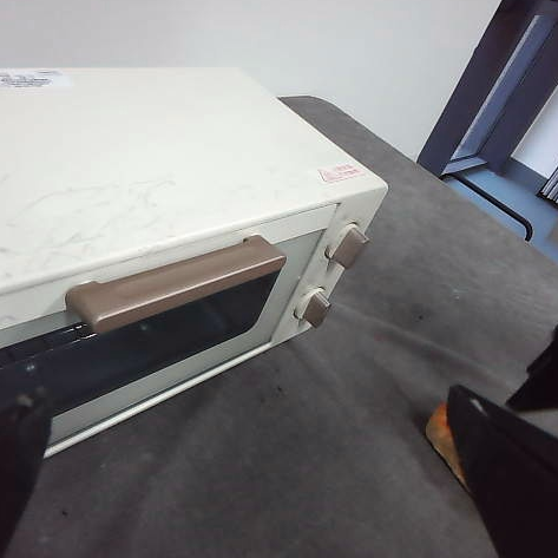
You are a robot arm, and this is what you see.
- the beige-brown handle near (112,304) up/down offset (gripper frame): down 3.5 centimetres
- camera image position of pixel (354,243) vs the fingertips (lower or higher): higher
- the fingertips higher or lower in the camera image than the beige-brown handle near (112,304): lower
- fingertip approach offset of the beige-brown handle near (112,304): 13.8 centimetres
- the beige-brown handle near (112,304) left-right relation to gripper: left
